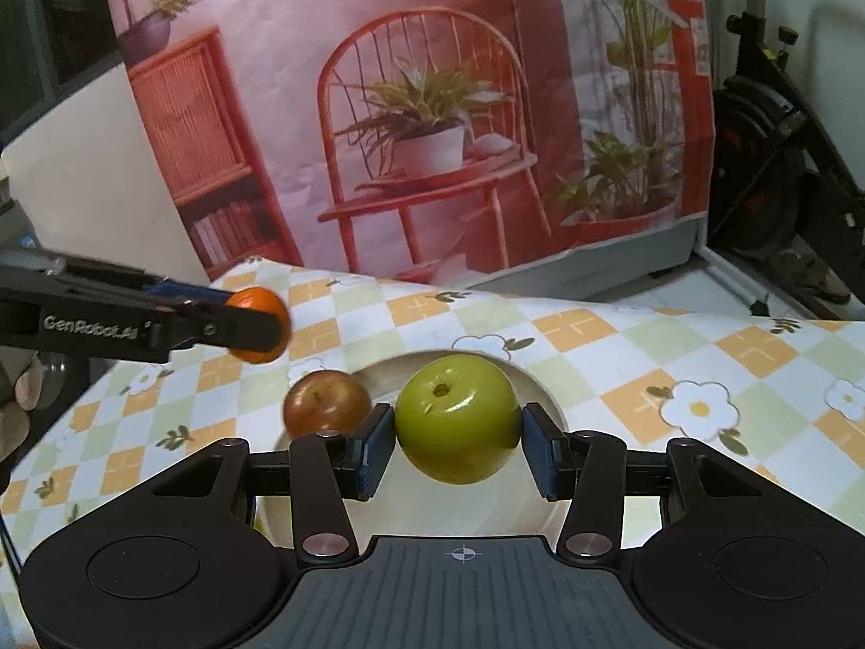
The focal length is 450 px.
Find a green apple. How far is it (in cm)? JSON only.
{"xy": [457, 410], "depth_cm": 13.1}
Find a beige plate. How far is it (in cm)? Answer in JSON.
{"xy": [410, 505], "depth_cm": 25.5}
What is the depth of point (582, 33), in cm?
77.4
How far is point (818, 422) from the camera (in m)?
0.224
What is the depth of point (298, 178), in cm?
79.9
